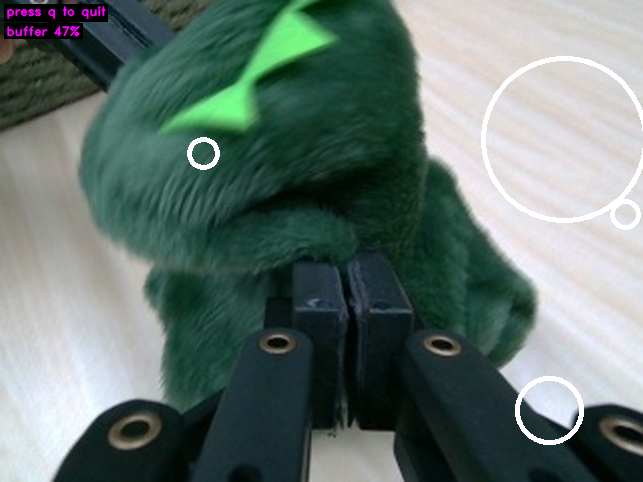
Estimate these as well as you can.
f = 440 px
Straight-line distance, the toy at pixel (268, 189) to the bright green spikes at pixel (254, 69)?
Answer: 0.024 m
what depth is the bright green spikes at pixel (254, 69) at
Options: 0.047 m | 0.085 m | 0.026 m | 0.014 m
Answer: 0.085 m
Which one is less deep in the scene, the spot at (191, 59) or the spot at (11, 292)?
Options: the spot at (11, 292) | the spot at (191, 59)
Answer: the spot at (191, 59)
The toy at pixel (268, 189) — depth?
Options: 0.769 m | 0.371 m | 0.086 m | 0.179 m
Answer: 0.086 m
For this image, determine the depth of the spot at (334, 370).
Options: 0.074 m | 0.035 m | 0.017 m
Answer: 0.074 m
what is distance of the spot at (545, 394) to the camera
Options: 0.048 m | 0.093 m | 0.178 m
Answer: 0.178 m
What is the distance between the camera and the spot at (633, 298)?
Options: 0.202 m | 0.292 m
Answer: 0.202 m
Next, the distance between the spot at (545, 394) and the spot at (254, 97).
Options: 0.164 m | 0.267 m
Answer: 0.164 m
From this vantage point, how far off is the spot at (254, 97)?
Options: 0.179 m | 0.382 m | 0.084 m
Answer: 0.084 m
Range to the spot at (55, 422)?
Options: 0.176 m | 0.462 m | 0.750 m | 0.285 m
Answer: 0.176 m
